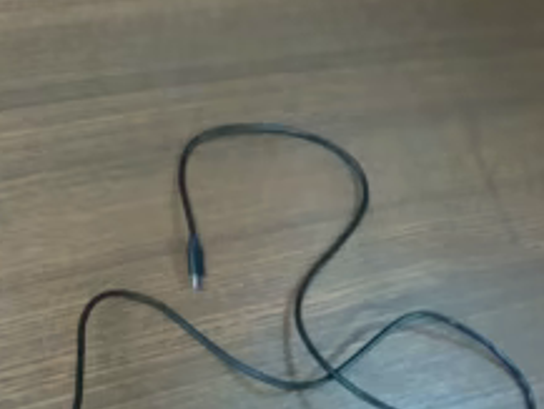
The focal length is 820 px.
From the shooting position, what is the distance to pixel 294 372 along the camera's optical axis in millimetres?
439

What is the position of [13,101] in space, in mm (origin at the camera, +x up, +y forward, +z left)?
(58, 438, 144)

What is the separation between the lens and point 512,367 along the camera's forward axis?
0.498m

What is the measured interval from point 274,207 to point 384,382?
11.4cm

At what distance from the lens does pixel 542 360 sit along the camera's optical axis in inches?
20.08

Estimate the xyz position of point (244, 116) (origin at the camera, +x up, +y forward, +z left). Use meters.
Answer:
(0.053, 0.498, 0.018)

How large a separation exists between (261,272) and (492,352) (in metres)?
0.145

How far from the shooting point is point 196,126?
481mm

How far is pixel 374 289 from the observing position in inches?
18.99

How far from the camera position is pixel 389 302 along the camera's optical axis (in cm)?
48.3

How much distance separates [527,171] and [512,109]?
0.049 metres

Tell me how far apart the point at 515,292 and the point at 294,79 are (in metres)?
0.186

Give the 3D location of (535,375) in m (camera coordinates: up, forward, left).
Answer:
(-0.099, 0.503, -0.149)

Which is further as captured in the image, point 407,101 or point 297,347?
point 407,101

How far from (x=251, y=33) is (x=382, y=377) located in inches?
8.94

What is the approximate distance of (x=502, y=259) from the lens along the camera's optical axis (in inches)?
20.89

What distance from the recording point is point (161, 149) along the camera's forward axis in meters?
0.464

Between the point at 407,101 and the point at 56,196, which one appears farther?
the point at 407,101

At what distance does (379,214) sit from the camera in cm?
50.7

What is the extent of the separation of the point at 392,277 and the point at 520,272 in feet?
0.297
